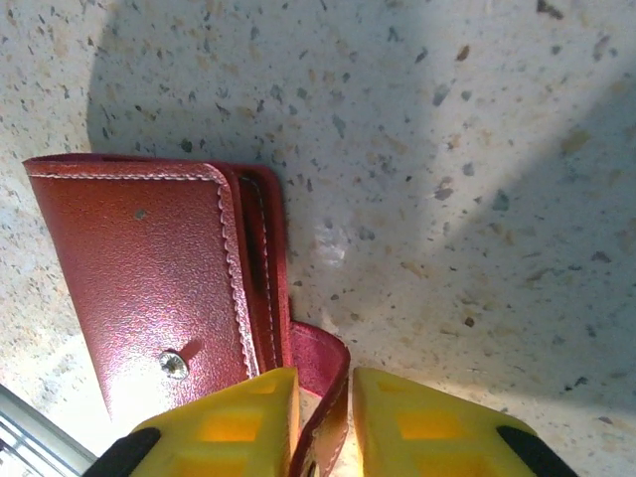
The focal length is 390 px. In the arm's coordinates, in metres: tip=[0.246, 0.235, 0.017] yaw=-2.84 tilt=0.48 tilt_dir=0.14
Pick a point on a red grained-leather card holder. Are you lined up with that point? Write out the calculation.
Red grained-leather card holder: pixel (171, 245)
Spot straight below the gripper: (335, 373)
Gap right in the picture ~ -0.033 m
Gap up in the picture ~ 0.034 m
Picture right, in the arm's axes = (cos(yaw), sin(yaw)) = (cos(-2.84), sin(-2.84)) = (-0.955, -0.297)
Picture up, in the arm's axes = (-sin(yaw), cos(yaw)) = (0.297, -0.955)
Move = gap right * picture right + gap up * picture up = -0.033 * (-0.955, -0.297) + 0.034 * (0.297, -0.955) = (0.042, -0.023) m
Target = tip + move = (0.246, 0.235) + (0.042, -0.023) = (0.288, 0.212) m
Length of the move = sqrt(0.042**2 + (-0.023)**2) = 0.048 m
Lined up (within 0.02 m)? 0.048 >= 0.02, so no
